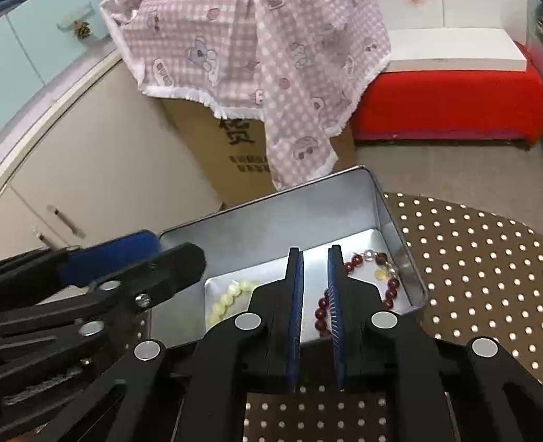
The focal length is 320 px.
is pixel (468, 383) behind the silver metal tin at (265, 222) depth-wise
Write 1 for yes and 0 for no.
0
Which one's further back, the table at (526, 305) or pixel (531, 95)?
Pixel (531, 95)
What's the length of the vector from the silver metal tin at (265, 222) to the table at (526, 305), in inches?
7.1 inches
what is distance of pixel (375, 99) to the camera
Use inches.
41.2 inches
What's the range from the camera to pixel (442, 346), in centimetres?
6.9 centimetres
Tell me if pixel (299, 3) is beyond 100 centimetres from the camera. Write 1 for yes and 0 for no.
0
